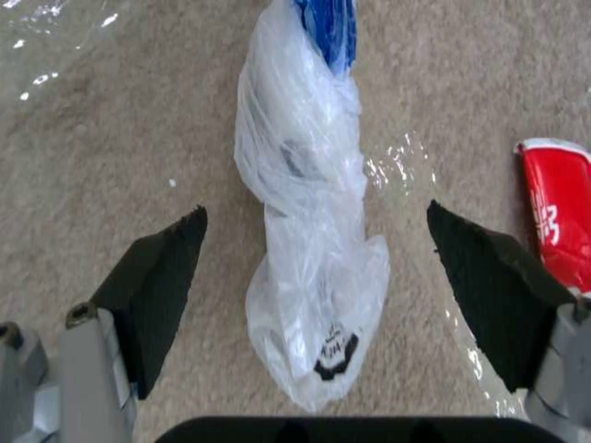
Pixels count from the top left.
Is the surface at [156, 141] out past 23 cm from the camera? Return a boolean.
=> false
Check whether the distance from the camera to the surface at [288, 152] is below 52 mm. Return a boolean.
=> false
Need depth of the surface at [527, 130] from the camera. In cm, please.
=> Approximately 20.8 cm.
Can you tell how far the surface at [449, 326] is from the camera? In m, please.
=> It's about 0.186 m away.
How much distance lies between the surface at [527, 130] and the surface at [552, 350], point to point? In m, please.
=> ~0.182 m
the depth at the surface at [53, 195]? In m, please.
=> I'd say 0.126 m.
